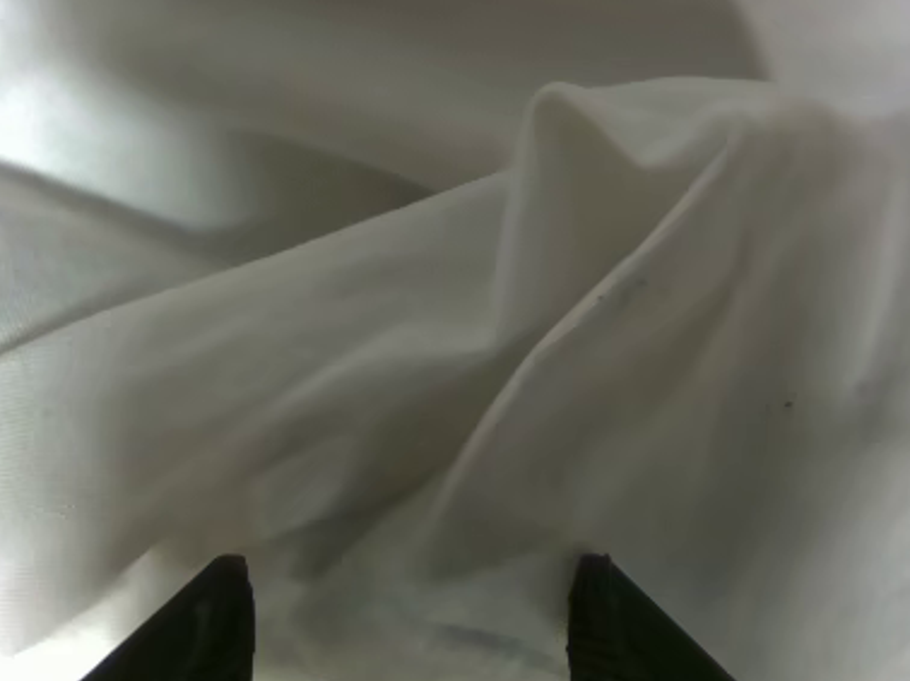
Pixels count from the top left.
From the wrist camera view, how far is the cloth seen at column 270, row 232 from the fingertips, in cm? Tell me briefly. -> The cloth seen at column 270, row 232 sits 5.7 centimeters from the gripper's fingertips.
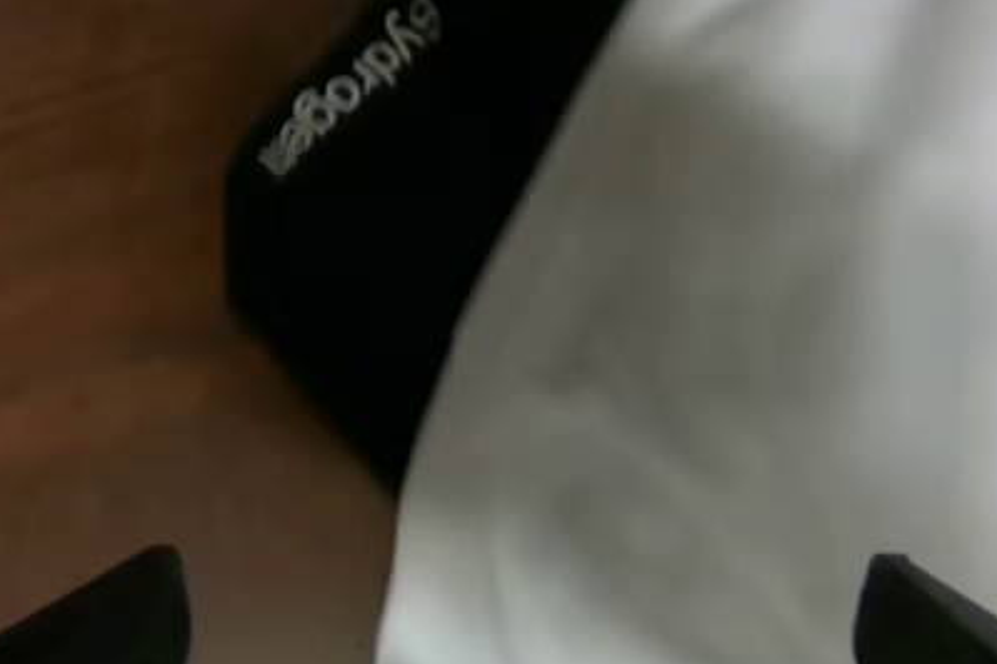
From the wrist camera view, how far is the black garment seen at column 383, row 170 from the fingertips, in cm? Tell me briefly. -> The black garment seen at column 383, row 170 sits 9.7 centimeters from the gripper's fingertips.
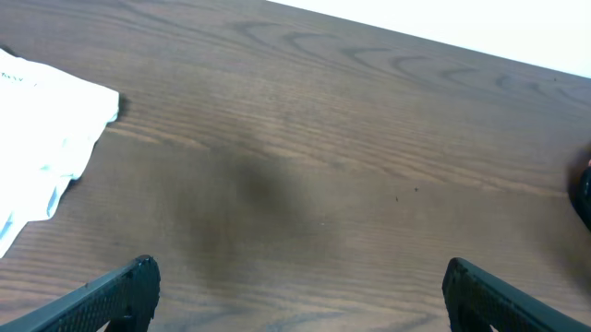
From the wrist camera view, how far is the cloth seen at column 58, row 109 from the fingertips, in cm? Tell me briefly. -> The cloth seen at column 58, row 109 sits 35.9 centimeters from the gripper's fingertips.
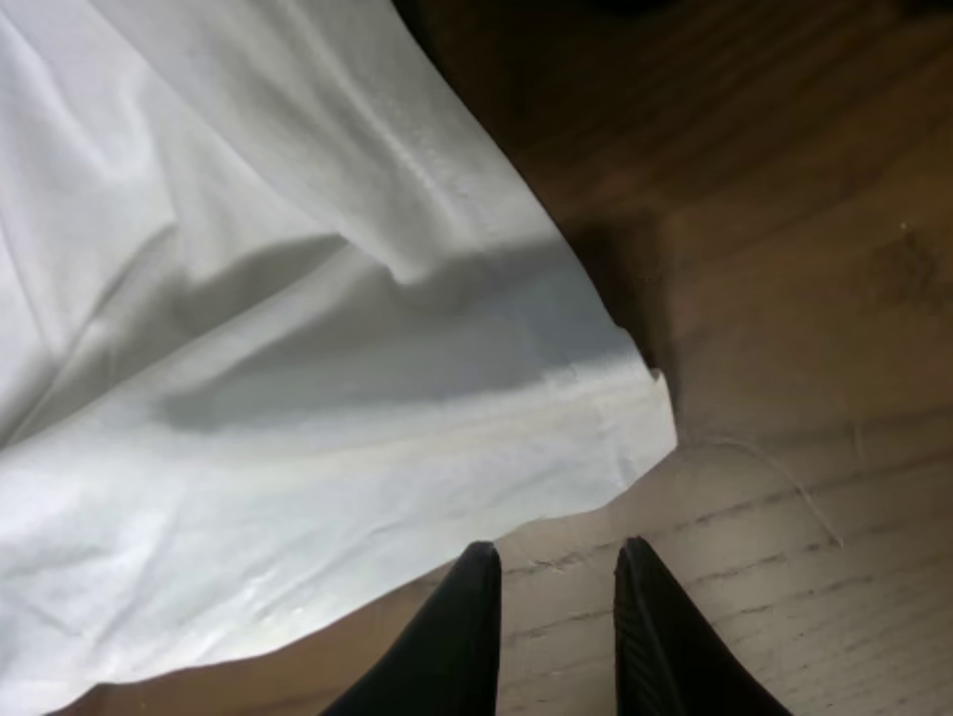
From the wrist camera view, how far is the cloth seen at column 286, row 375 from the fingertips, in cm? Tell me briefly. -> The cloth seen at column 286, row 375 sits 9.0 centimeters from the gripper's fingertips.
